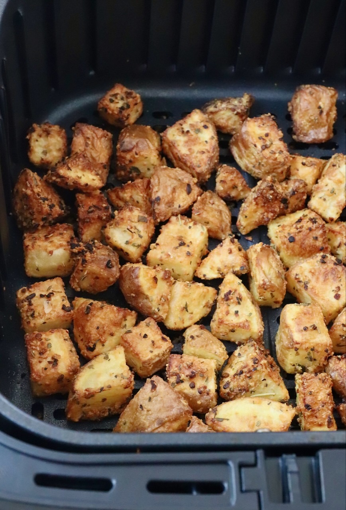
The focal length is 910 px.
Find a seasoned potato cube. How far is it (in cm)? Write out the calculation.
Pixel: (250, 416)
Opposite edges: (205, 417), (294, 414)
Size in pixels = √((294 − 205)² + (417 − 414)²) = 89 px
True size ≈ 4.0 cm
Depth = focal length × true size / size in pixels = 910 × 4.0 / 89 = 40.9 cm
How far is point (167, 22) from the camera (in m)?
0.50
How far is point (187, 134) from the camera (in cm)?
49.1
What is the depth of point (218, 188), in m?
0.49
